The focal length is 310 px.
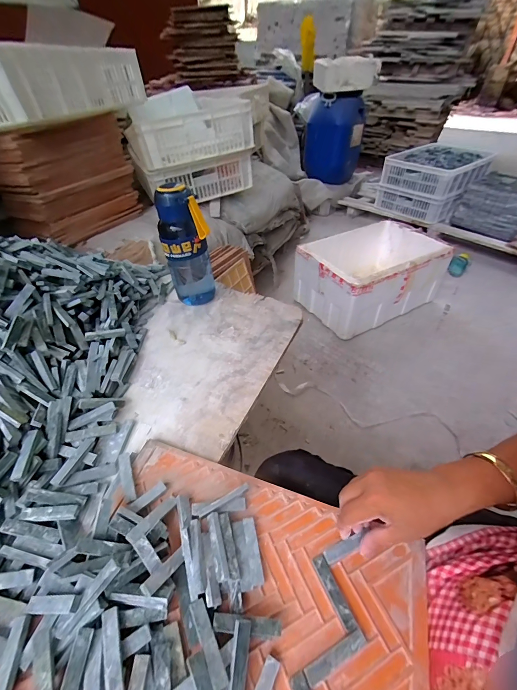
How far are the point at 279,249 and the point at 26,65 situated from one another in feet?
3.696

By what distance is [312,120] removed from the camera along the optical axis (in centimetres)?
217.8

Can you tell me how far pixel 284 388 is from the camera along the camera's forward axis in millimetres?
1043

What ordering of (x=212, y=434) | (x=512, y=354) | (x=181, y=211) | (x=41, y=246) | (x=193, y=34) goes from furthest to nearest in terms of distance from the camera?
(x=193, y=34) > (x=512, y=354) > (x=41, y=246) > (x=181, y=211) > (x=212, y=434)

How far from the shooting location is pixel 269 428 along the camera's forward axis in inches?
36.61

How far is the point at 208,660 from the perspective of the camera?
265 millimetres

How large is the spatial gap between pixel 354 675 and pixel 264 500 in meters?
0.165

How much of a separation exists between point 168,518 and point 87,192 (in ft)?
3.010

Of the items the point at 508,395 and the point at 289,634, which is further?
the point at 508,395

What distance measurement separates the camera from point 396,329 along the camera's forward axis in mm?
1221

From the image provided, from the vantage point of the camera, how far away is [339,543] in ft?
1.114

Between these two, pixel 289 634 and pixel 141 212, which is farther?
pixel 141 212

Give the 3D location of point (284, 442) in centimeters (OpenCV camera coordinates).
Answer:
(7.6, 28.3, 89.6)

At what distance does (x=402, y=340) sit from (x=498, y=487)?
937 mm

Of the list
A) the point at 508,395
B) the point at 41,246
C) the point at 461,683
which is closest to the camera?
the point at 461,683

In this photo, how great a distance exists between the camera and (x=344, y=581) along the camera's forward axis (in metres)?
0.320

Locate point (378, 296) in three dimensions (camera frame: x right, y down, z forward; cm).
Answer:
(42.9, -17.5, 110.1)

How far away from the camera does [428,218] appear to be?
73.42 inches

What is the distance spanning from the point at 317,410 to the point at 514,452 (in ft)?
2.203

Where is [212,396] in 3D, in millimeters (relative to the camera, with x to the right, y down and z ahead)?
(-72, 81, 478)

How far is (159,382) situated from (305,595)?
342 mm

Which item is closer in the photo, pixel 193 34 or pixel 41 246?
pixel 41 246

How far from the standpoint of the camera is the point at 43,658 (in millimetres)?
255
